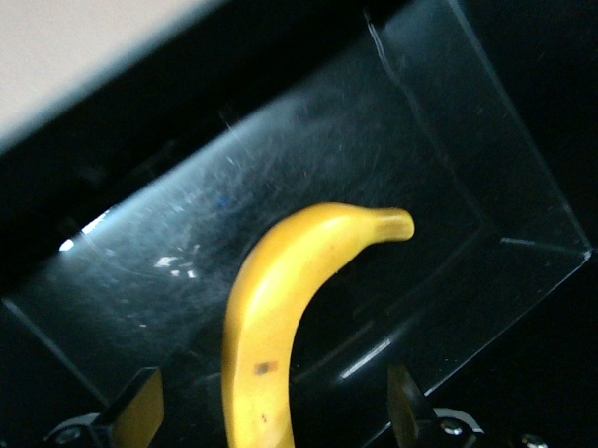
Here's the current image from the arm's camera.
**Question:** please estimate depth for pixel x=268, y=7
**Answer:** 137 mm.

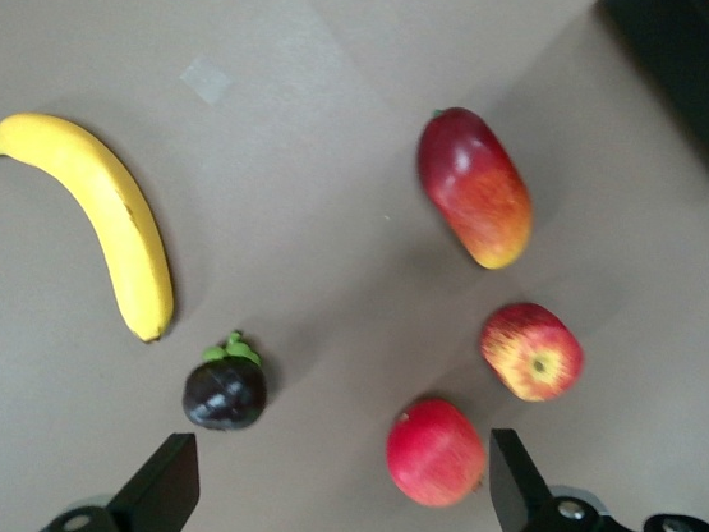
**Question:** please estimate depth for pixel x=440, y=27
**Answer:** 354 mm.

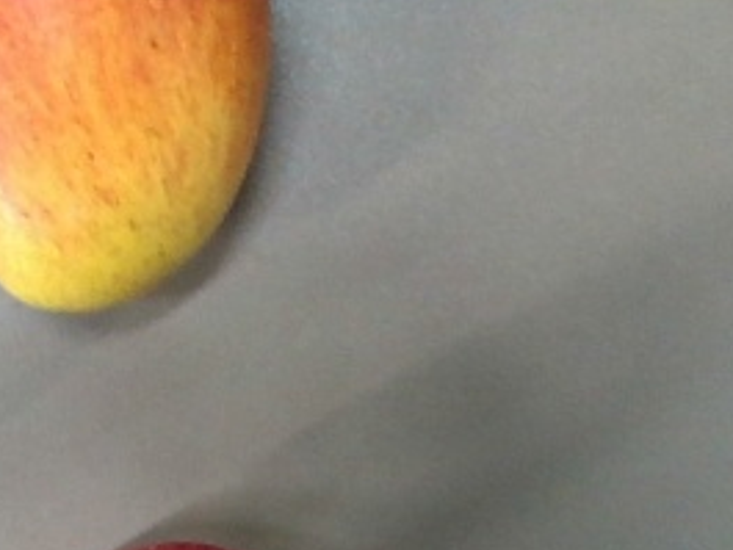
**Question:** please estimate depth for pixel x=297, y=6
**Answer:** 184 mm.

